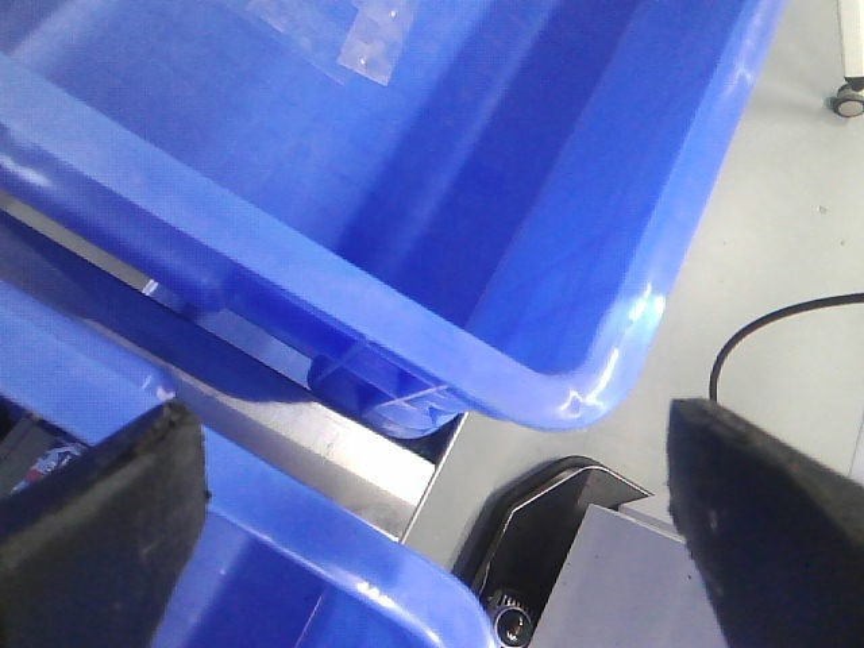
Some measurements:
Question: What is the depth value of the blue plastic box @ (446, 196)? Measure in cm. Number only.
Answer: 34.7

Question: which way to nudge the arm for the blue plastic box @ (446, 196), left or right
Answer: right

